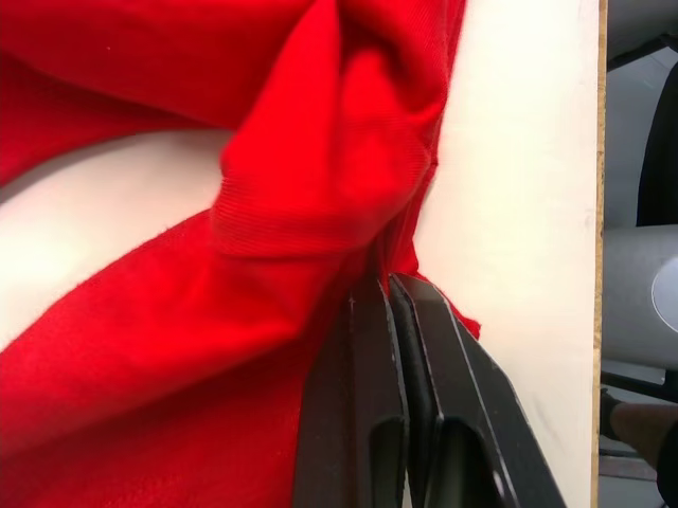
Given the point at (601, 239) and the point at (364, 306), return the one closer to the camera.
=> the point at (364, 306)
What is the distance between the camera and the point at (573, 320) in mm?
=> around 122 millimeters
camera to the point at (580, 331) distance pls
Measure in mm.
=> around 121 millimeters
